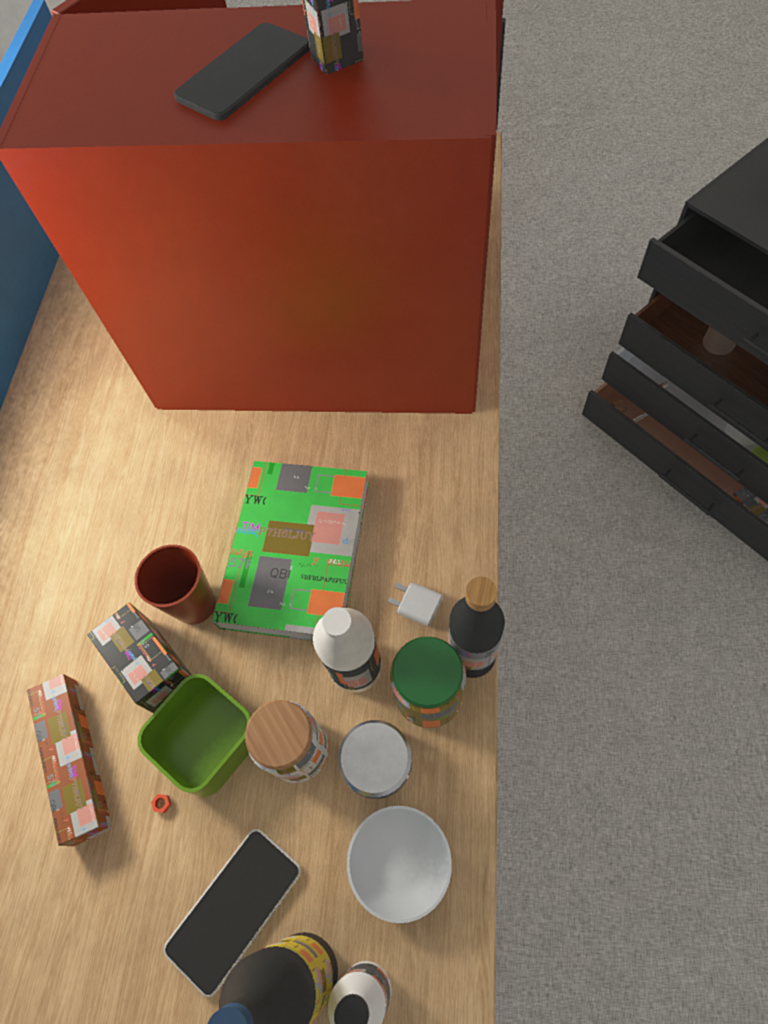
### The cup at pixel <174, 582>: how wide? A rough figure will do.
approx. 0.11 meters

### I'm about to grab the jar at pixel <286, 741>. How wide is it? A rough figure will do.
approx. 0.07 meters

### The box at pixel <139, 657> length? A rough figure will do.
approx. 0.12 meters

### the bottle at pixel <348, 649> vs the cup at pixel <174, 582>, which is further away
the cup

